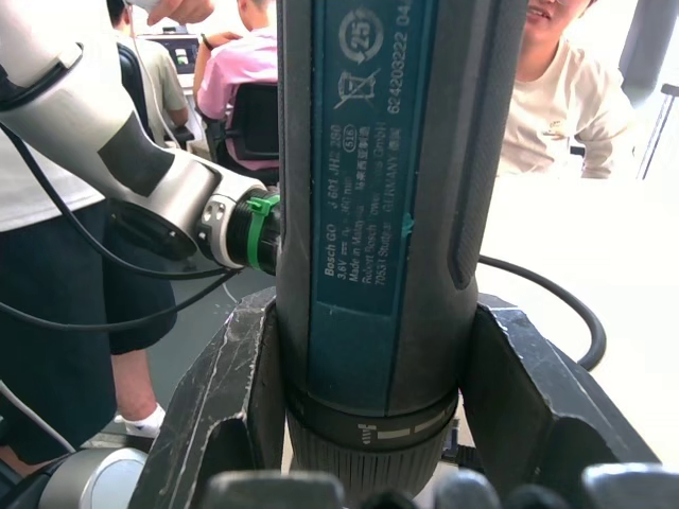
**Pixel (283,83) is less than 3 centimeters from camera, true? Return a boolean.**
false

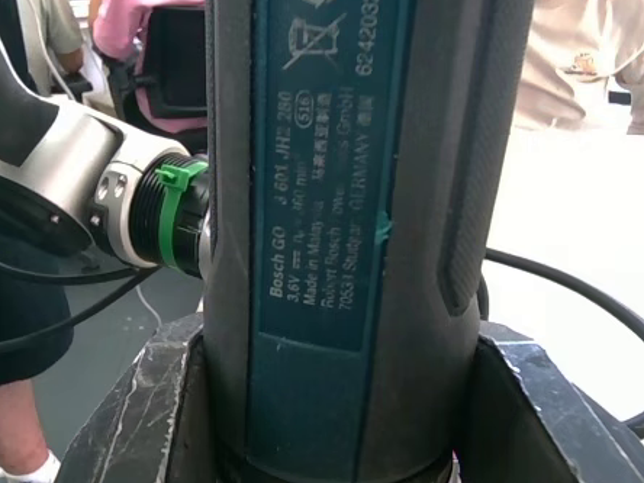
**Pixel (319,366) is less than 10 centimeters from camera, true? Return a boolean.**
true

